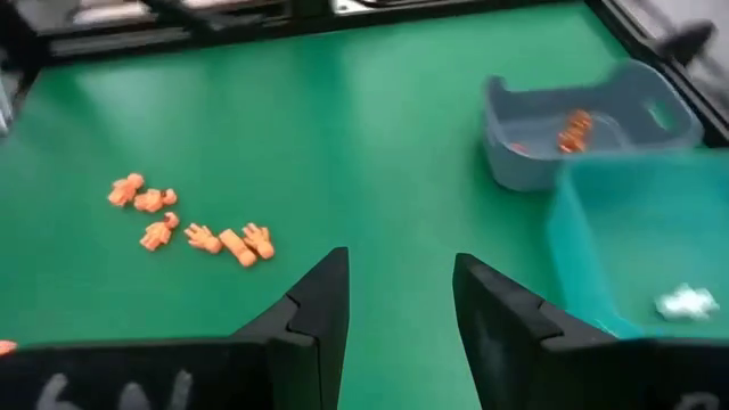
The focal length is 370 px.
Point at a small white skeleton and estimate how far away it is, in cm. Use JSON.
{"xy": [689, 303], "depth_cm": 25.6}
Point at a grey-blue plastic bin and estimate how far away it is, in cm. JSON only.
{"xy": [644, 120], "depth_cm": 33.5}
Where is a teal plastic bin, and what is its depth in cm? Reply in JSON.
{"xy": [639, 221], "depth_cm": 30.3}
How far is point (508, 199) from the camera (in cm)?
32.8
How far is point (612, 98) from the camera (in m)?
0.365
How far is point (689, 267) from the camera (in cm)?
27.9
